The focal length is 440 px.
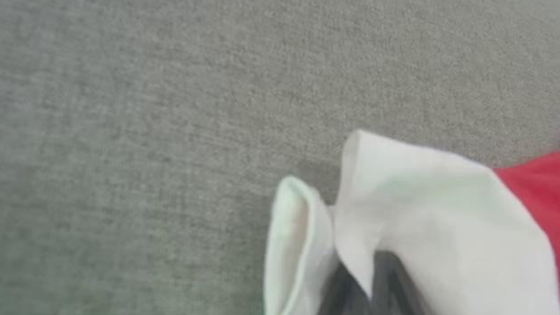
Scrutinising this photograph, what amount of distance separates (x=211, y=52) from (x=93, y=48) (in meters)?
0.025

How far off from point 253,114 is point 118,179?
0.032 m

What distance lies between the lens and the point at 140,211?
0.292 ft

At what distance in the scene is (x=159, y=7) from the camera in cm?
11.8

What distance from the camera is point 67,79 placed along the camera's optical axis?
0.101 meters

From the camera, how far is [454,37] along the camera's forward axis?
153 mm

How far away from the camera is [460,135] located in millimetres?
129

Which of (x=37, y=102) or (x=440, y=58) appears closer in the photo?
(x=37, y=102)

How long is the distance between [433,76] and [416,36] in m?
0.016

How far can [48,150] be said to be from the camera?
3.62 inches

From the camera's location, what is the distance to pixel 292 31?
125mm

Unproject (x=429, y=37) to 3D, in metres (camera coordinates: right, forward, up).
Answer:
(0.050, 0.145, 0.041)

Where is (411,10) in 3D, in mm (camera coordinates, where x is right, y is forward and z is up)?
(45, 149, 51)

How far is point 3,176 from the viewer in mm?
88

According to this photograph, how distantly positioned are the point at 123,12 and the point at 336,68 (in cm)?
5.2

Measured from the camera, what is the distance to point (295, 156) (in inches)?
4.07

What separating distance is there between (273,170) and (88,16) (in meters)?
0.055

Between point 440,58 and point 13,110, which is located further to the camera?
point 440,58

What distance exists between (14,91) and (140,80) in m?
0.023

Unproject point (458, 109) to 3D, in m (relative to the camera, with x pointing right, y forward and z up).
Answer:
(0.056, 0.134, 0.016)
